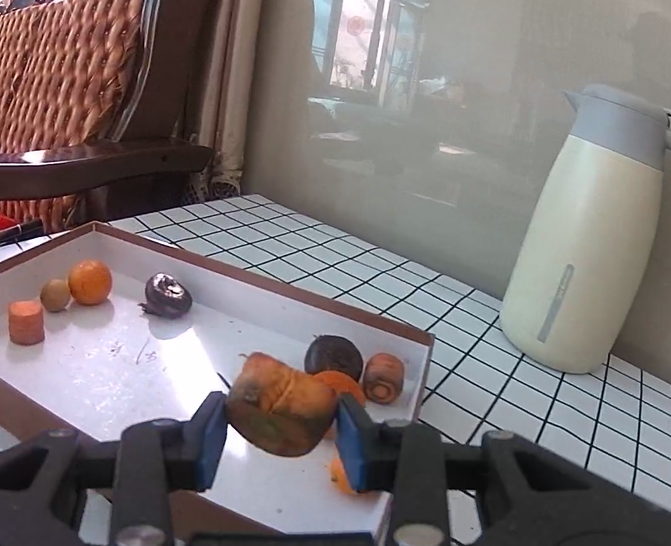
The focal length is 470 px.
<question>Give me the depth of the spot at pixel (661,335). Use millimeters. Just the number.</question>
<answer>465</answer>
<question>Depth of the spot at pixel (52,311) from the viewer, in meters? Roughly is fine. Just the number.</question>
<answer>0.34</answer>
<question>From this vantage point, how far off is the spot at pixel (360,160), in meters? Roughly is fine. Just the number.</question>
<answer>0.66</answer>
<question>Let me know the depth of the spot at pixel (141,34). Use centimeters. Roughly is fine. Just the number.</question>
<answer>61</answer>
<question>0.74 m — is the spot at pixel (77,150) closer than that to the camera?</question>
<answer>yes</answer>
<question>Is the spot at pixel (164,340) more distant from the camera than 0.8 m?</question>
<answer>no</answer>
